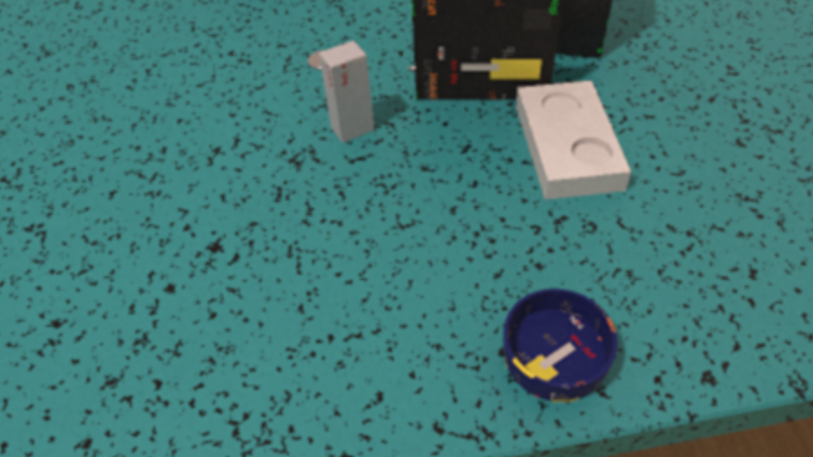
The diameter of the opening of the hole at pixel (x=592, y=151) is 3cm.
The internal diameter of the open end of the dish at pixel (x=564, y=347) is 6cm.
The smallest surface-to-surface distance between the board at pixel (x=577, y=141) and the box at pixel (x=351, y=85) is 11cm.
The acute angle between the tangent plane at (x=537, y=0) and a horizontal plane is 90°.
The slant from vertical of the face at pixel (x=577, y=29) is 0°.
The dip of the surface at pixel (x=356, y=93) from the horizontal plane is 90°.
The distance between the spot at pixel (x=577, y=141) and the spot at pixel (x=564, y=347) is 15cm.
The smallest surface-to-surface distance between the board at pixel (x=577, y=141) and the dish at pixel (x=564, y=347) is 8cm.
